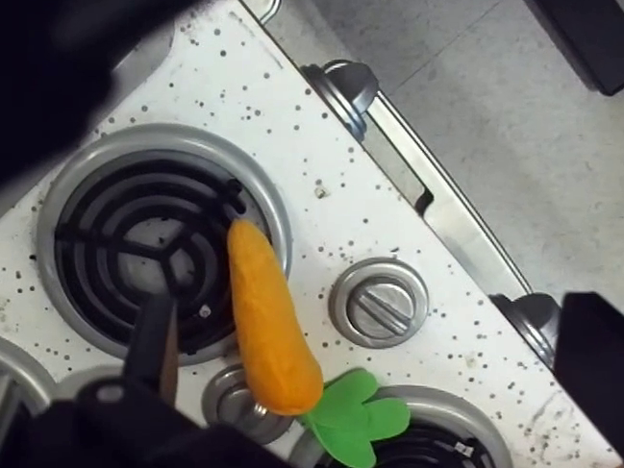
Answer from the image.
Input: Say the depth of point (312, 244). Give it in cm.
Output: 38.2 cm
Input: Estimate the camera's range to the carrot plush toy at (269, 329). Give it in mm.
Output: 349 mm
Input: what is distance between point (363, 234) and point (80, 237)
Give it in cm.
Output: 15.0 cm
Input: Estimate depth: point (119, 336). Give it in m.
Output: 0.378 m
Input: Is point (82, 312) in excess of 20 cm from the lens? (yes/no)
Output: yes
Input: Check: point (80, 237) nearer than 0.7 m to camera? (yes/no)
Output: yes
